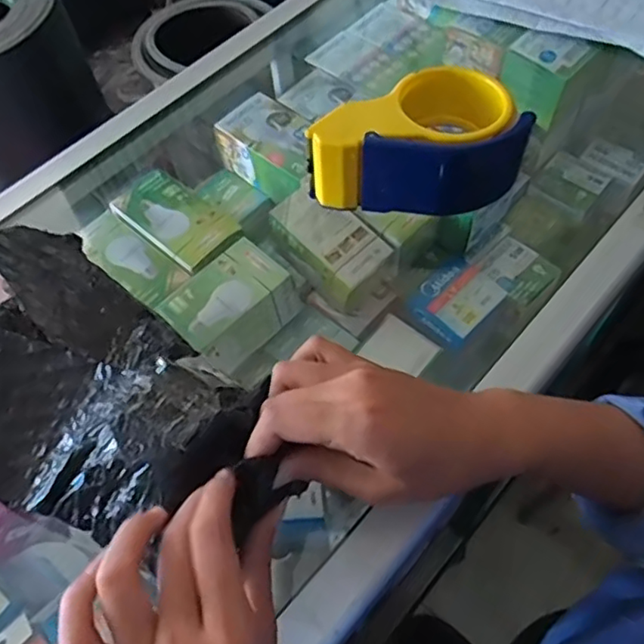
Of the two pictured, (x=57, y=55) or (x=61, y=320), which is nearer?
(x=61, y=320)

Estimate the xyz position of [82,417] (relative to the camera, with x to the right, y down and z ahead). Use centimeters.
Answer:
(-11.8, 4.7, 29.6)

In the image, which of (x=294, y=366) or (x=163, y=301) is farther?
(x=163, y=301)

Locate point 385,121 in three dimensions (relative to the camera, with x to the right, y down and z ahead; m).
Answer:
(0.041, -0.130, 0.390)

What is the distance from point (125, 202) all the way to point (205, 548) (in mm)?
394

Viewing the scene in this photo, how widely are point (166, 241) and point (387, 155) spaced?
220 millimetres

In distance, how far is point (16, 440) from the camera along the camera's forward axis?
299 millimetres

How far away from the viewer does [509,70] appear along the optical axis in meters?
0.544

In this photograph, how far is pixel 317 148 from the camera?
15.25 inches

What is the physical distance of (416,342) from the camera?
1.701ft

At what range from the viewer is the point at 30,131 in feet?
2.654

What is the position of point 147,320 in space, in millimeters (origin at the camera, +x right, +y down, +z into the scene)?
(-97, -1, 337)

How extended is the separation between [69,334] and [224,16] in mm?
505

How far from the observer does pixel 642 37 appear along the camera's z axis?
49.1cm

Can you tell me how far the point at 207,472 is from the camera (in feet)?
0.890

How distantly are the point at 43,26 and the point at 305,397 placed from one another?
0.685 meters

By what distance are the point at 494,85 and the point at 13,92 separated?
24.71 inches

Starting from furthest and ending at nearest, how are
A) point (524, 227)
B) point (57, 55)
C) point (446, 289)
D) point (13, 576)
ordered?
point (57, 55)
point (524, 227)
point (446, 289)
point (13, 576)

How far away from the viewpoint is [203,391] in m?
0.284

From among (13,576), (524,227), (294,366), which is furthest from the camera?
(524,227)

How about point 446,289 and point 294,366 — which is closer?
point 294,366

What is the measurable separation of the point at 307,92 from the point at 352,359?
384mm

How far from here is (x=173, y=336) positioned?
1.084 ft
